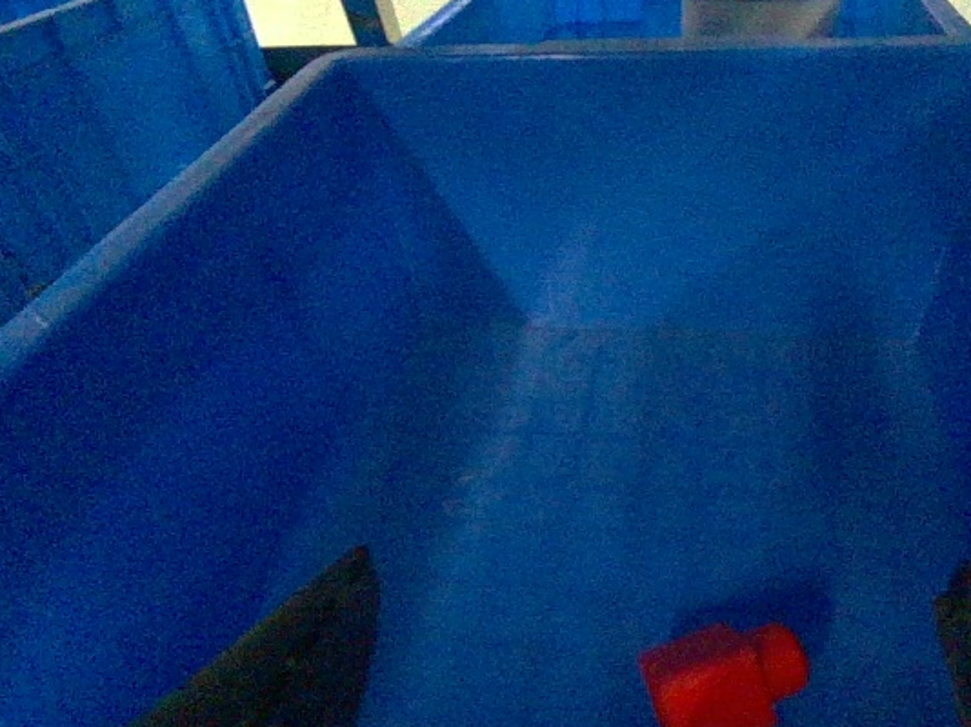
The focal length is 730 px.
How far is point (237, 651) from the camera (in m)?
0.08
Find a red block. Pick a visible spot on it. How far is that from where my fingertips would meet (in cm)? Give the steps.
Where the fingertips would meet: pixel (656, 572), depth ~ 10.1 cm
Red block: pixel (720, 687), depth ~ 25.5 cm
Ahead = object depth - fingertip depth = 25.5 - 10.1 = 15.4 cm
Right of the fingertips ~ 3.7 cm
Down from the fingertips ~ 7.6 cm
Total distance = sqrt(ahead**2 + right**2 + down**2) = sqrt(15.4**2 + 3.7**2 + 7.6**2) = 17.6 cm
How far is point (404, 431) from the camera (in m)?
0.41
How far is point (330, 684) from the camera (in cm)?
8.4
